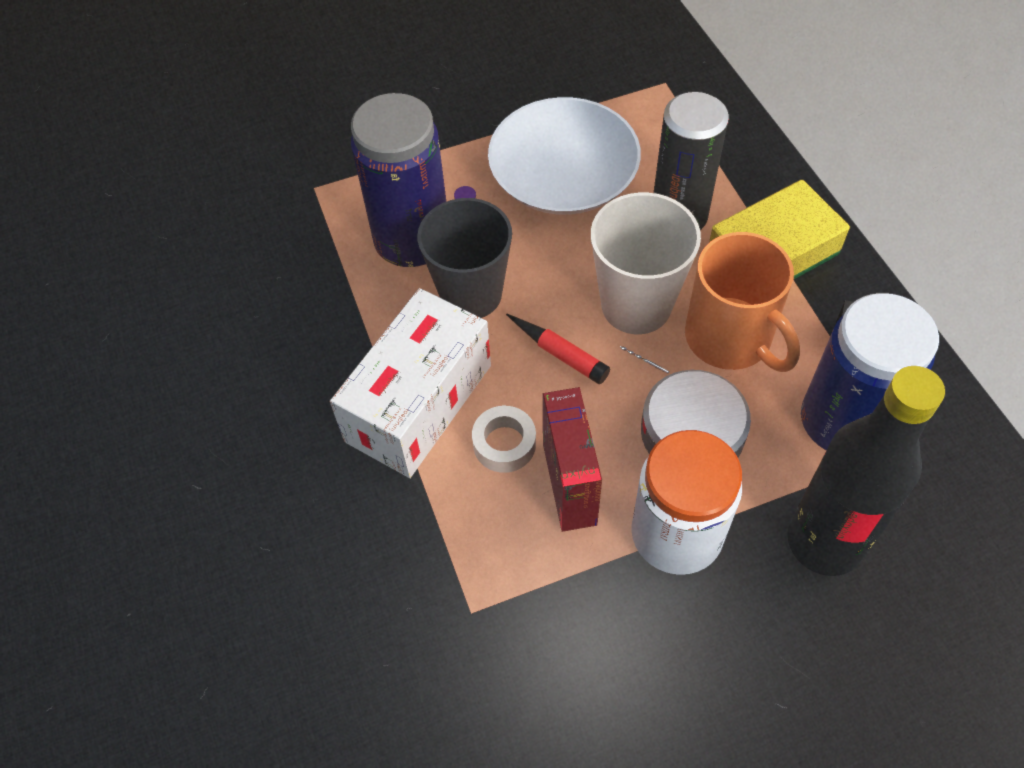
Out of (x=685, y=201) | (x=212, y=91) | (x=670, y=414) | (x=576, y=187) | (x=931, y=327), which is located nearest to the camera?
(x=931, y=327)

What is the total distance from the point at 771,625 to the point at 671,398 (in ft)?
0.622

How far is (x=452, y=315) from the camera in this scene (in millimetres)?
837

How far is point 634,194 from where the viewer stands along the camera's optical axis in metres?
0.858

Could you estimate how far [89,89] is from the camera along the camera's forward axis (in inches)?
42.55

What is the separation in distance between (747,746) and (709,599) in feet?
0.354

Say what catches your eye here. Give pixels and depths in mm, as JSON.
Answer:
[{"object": "jar", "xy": [397, 172], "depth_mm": 835}, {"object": "cup", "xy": [467, 246], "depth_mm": 919}]

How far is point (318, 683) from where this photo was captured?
2.489ft

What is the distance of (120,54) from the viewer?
1.107 meters

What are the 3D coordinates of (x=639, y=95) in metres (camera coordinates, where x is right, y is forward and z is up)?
(0.129, 1.053, 0.292)

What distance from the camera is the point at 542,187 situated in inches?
38.94

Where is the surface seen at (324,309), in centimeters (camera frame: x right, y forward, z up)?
(-16.8, 92.9, 6.7)

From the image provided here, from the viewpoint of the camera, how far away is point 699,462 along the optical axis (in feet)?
2.351

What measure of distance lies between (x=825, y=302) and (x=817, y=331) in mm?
33

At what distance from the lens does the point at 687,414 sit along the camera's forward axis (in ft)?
2.702

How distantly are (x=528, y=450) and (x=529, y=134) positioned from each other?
1.130 feet

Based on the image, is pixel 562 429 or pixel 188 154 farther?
pixel 188 154

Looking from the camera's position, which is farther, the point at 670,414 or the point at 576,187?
the point at 576,187
